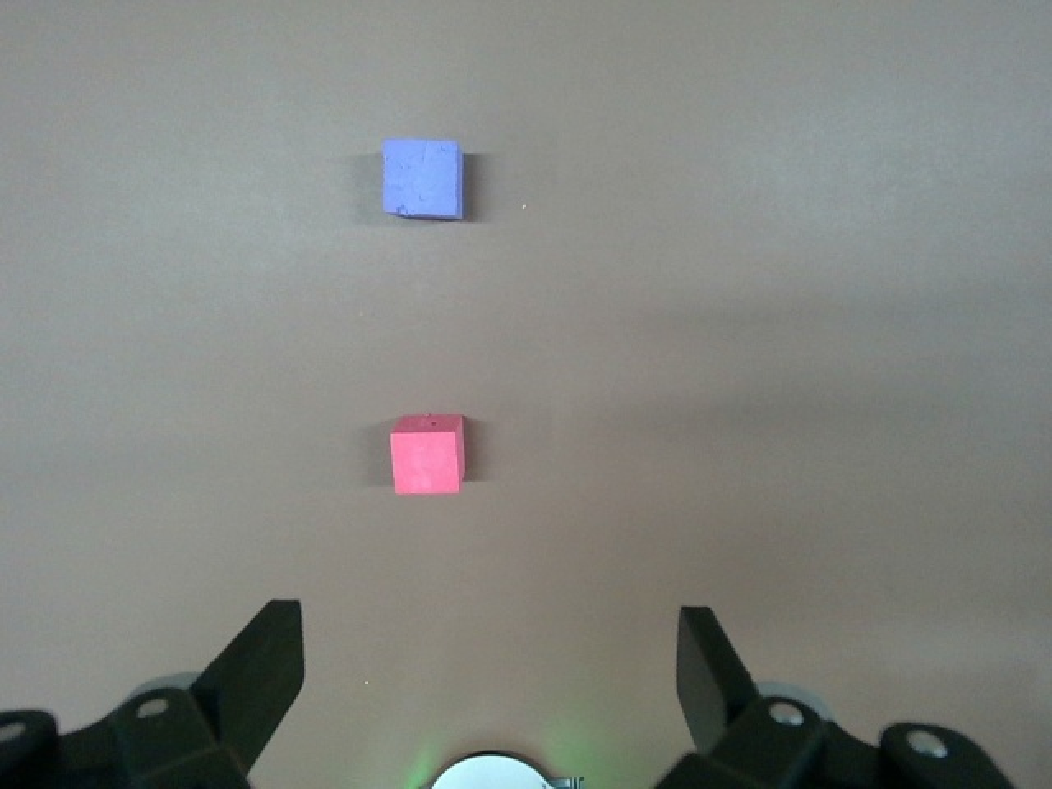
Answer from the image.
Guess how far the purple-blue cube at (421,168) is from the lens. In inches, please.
That's 21 in.
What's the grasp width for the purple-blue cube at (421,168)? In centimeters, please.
Around 6 cm, I'd say.
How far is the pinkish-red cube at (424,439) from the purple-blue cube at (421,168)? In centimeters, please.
Roughly 23 cm in a straight line.
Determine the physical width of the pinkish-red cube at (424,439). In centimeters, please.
Probably around 6 cm.
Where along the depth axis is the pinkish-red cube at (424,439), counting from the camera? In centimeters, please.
58 cm from the camera.
